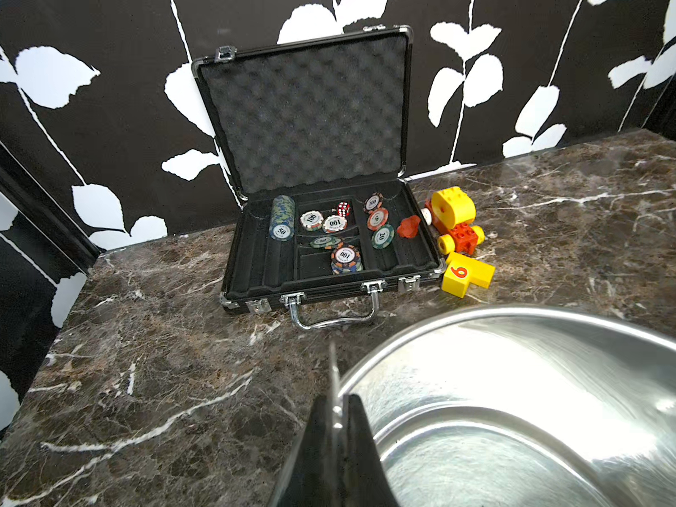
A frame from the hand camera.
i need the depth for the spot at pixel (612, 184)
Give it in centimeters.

about 48.3 centimeters

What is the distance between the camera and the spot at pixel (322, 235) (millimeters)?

about 449 millimeters

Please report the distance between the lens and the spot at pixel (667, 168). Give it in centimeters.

about 49.2 centimeters

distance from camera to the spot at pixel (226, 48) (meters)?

about 0.362 meters

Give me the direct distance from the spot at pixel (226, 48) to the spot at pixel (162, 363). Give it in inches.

about 15.1 inches

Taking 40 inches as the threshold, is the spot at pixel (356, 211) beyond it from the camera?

no

